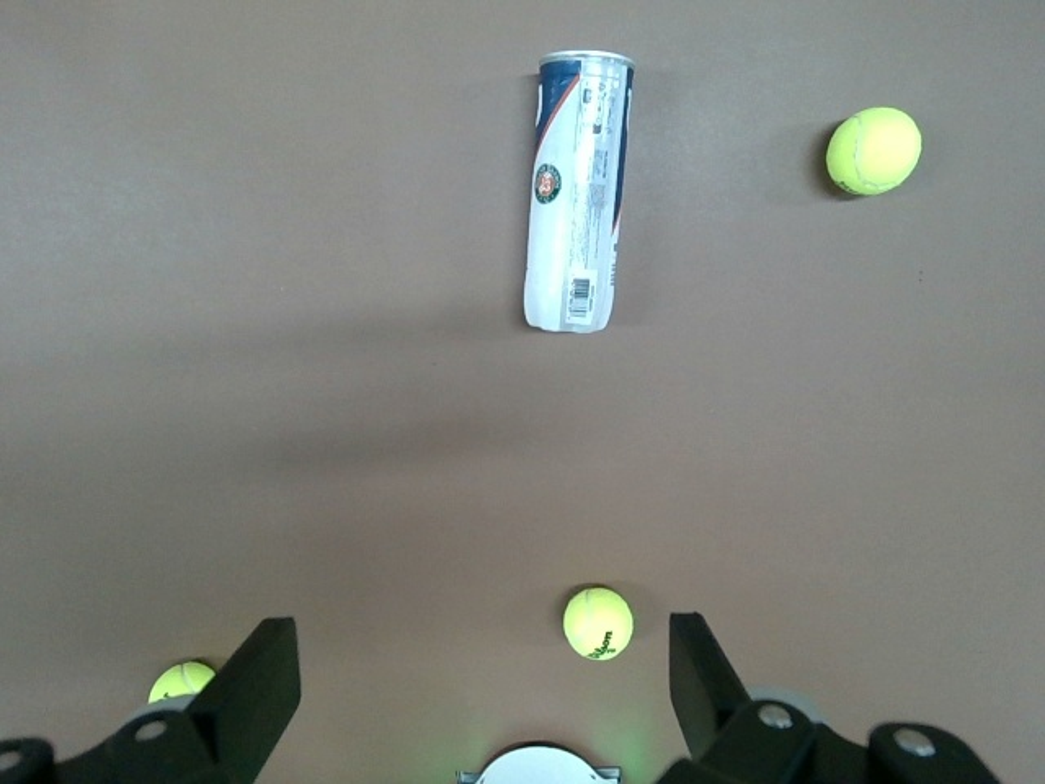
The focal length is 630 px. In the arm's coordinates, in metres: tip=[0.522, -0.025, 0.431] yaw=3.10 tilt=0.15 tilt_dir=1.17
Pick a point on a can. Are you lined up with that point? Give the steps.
Can: at (585, 85)
Going straight down, the gripper lands at: (534, 340)
Gap right in the picture ≈ 0.042 m
Gap up in the picture ≈ 0.204 m
Picture right, in the arm's axes = (cos(yaw), sin(yaw)) = (cos(3.10), sin(3.10)) = (-0.999, 0.042)
Picture up, in the arm's axes = (-sin(yaw), cos(yaw)) = (-0.042, -0.999)
Move = gap right × picture right + gap up × picture up = 0.042 × (-0.999, 0.042) + 0.204 × (-0.042, -0.999) = (-0.051, -0.202) m
Target = tip + move = (0.522, -0.025) + (-0.051, -0.202) = (0.471, -0.227) m
Length of the move = √((-0.051)² + (-0.202)²) = 0.208 m
Lined up (within 0.02 m)? 0.208 ≥ 0.02, so no
